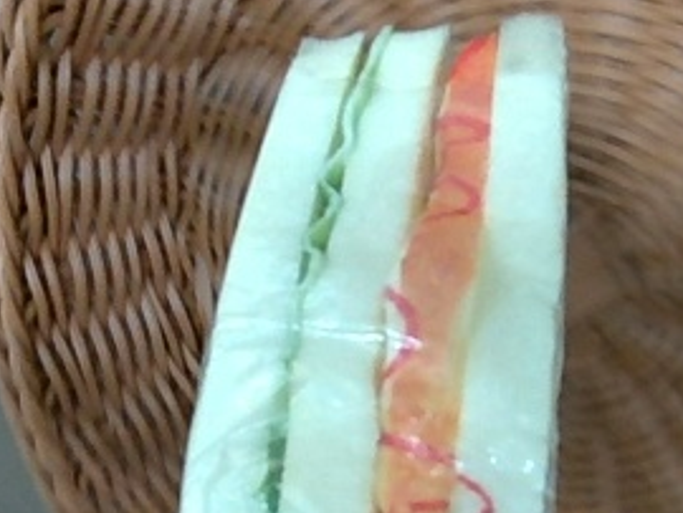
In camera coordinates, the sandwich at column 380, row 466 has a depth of 0.125 meters.
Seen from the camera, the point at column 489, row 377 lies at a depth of 0.131 meters.
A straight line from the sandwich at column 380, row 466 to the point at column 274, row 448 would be 0.014 meters long.
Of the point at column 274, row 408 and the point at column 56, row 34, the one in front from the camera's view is the point at column 274, row 408.
